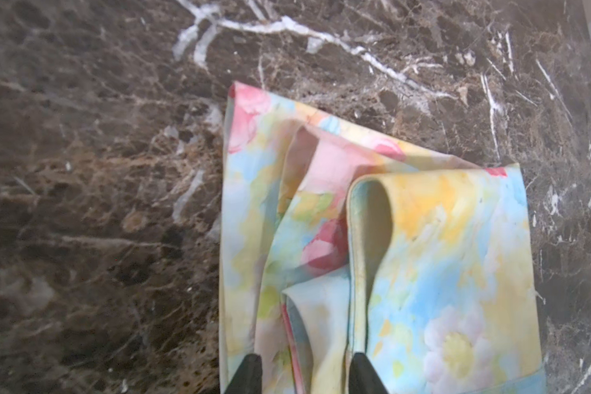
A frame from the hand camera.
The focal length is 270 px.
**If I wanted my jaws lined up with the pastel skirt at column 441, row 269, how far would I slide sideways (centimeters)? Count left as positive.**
-7.0

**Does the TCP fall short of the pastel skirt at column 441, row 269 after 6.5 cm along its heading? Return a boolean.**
False

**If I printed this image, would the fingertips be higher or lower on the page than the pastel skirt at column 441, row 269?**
Lower

